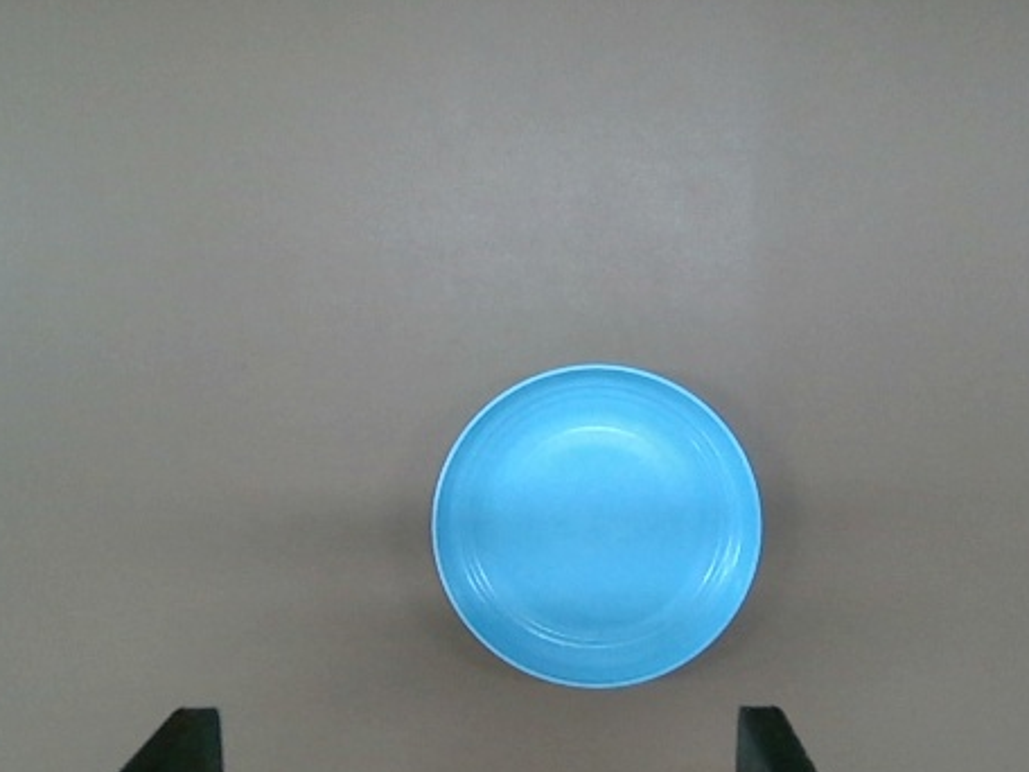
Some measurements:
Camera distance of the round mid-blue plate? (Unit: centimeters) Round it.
The camera is 54 cm from the round mid-blue plate.
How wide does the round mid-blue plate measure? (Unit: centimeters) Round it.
roughly 19 cm
